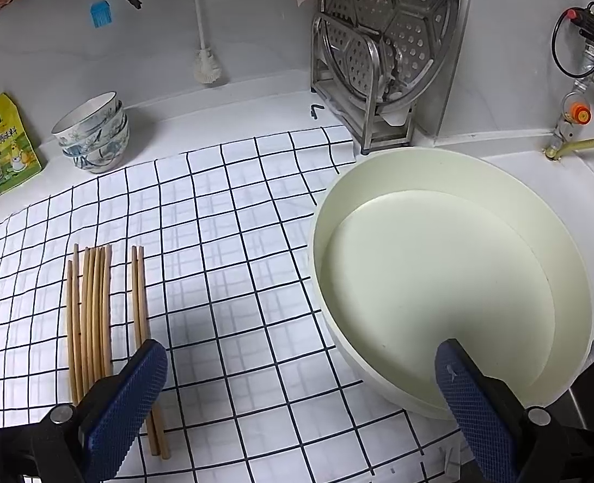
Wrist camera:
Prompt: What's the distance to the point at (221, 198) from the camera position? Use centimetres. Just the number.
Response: 41.0

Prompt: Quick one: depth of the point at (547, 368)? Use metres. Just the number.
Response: 0.231

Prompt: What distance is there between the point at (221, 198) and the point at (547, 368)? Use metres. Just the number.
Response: 0.411

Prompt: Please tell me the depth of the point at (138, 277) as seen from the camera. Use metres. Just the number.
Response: 0.336

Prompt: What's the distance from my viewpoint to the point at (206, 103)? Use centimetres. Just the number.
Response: 54.7

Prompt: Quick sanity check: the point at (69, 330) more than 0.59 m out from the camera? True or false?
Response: False.

